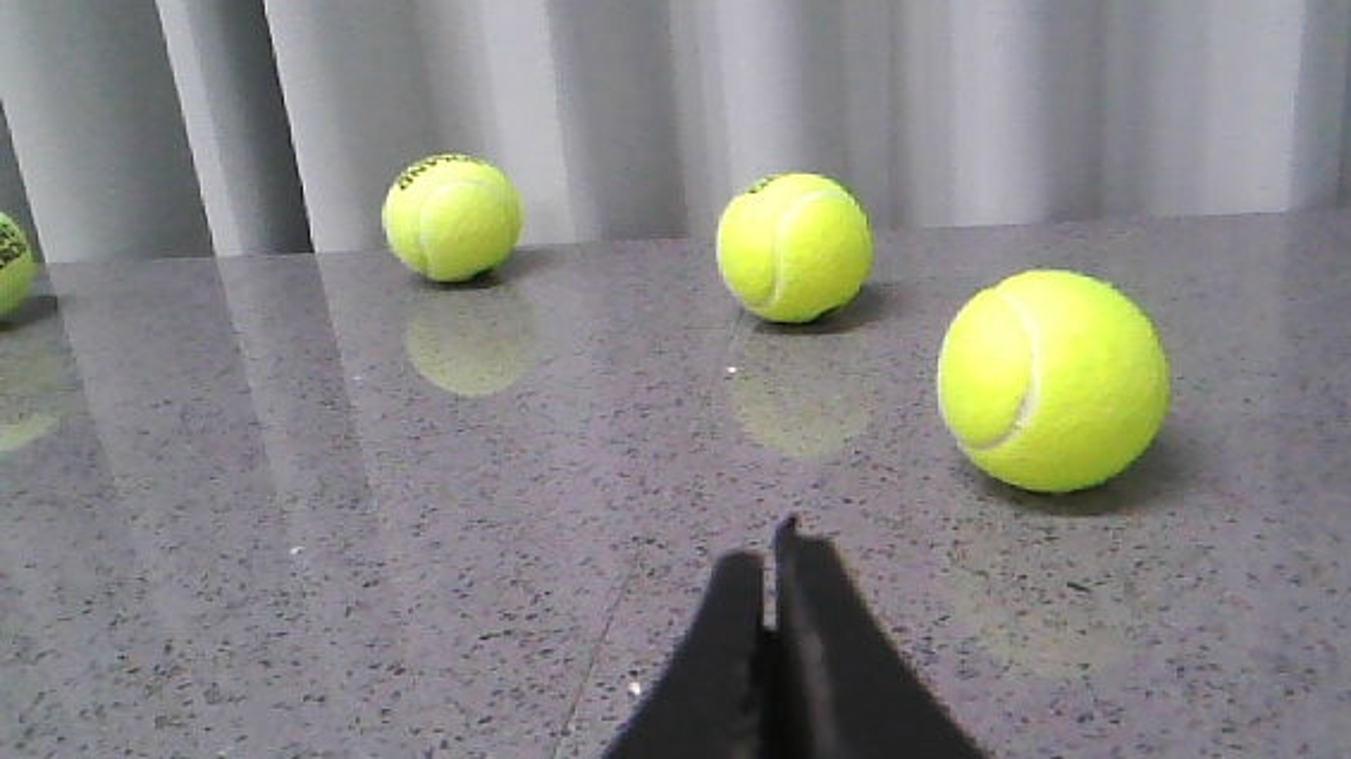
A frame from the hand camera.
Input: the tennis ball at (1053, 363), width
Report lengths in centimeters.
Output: 6.5
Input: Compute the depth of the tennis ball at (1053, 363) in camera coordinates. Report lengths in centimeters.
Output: 32.8
